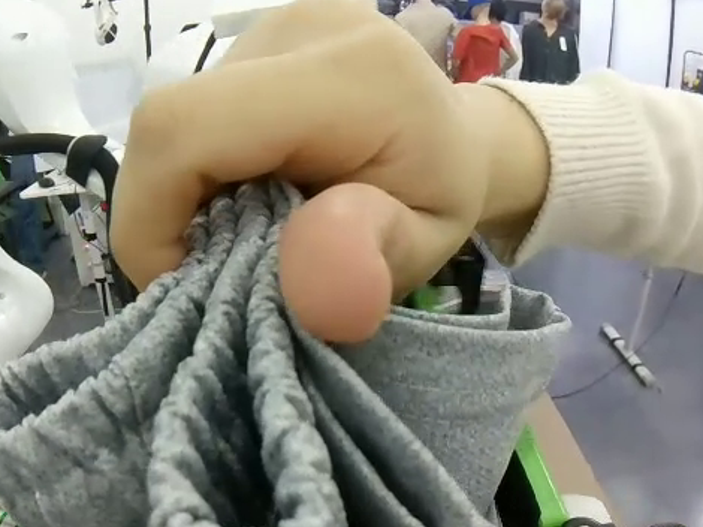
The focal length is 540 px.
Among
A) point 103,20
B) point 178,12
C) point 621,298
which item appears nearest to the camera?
point 103,20

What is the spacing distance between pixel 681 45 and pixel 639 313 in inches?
152.23

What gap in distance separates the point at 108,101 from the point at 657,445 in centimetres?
283.1

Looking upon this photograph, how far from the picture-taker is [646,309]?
266.4 centimetres

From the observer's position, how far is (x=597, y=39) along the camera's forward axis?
544.0 centimetres

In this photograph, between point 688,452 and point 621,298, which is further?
point 621,298

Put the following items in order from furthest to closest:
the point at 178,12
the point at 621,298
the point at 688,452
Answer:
the point at 178,12 → the point at 621,298 → the point at 688,452

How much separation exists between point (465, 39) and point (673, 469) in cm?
300.6

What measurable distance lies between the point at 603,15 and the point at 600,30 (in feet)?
0.607

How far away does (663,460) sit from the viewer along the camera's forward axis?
5.575 feet

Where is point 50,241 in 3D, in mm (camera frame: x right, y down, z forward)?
(-2173, -175, 3503)

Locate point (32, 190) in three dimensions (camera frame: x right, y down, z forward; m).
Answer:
(-1.410, -0.334, 2.101)

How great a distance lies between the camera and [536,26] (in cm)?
396.3

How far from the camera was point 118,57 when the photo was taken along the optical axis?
7.536 ft

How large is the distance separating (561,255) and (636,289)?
0.583 m

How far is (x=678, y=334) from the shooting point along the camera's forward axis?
95.33 inches

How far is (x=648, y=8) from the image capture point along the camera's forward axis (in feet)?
15.249

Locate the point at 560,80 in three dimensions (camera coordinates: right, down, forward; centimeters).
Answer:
(169.5, -150.9, 404.2)

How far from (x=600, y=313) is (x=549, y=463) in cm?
222.5

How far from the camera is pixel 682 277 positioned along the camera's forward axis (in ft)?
9.351

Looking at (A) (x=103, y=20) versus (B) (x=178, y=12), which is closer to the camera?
(A) (x=103, y=20)

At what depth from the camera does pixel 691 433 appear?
1797 millimetres
